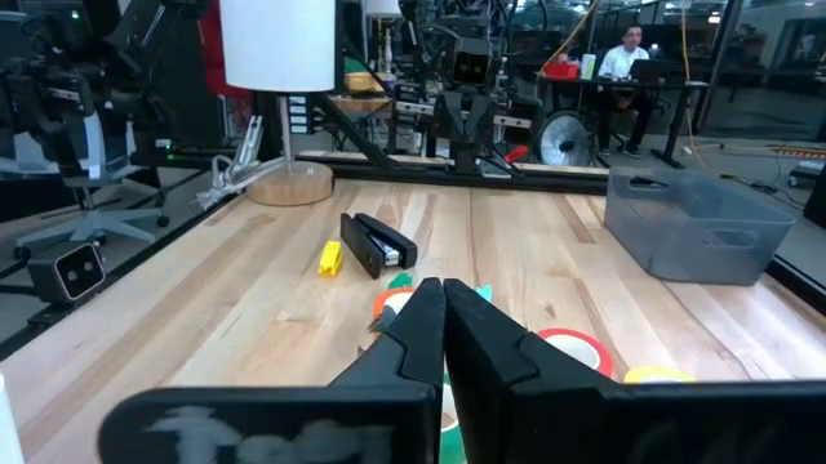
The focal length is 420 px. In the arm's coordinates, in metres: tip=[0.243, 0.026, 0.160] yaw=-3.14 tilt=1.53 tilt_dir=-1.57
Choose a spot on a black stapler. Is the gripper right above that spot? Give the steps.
Black stapler: at (382, 249)
Going straight down, the gripper lands: below the picture
Gap right in the picture ≈ -0.043 m
Gap up in the picture ≈ 0.338 m
Picture right, in the arm's axes = (cos(yaw), sin(yaw)) = (cos(-3.14), sin(-3.14)) = (-1.000, -0.002)
Picture up, in the arm's axes = (-sin(yaw), cos(yaw)) = (0.002, -1.000)
Move = gap right × picture right + gap up × picture up = -0.043 × (-1.000, -0.002) + 0.338 × (0.002, -1.000) = (0.044, -0.338) m
Goal = tip + move = (0.243, 0.026) + (0.044, -0.338) = (0.287, -0.312) m
Distance to move = √(0.044² + (-0.338)²) = 0.341 m
Lined up (within 0.02 m)? 0.341 ≥ 0.02, so no
